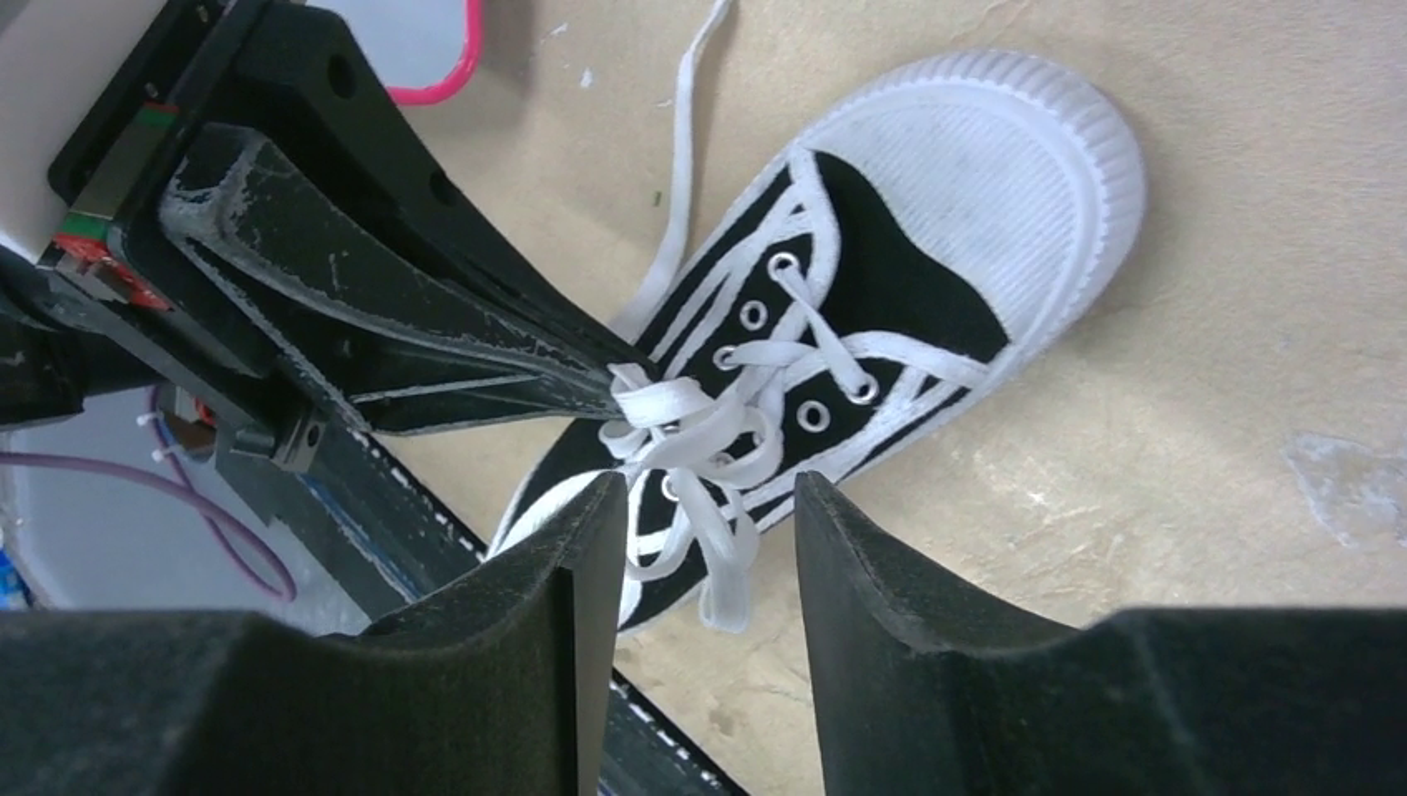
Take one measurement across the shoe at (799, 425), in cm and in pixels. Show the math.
Physical size ≈ 14.8 cm
Opposite edges: (719, 628), (946, 56)
Apparent size = √((946 − 719)² + (628 − 56)²) = 615 px
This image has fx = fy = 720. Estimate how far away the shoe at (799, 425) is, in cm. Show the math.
Distance from the camera = focal length × physical size / apparent size = 720 × 14.8 / 615 = 17.3 cm
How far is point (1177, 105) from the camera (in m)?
0.18
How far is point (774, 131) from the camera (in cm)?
23.7
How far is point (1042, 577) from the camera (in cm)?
22.8
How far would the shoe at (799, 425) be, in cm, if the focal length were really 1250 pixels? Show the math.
Distance from the camera = focal length × physical size / apparent size = 1250 × 14.8 / 615 = 30.1 cm
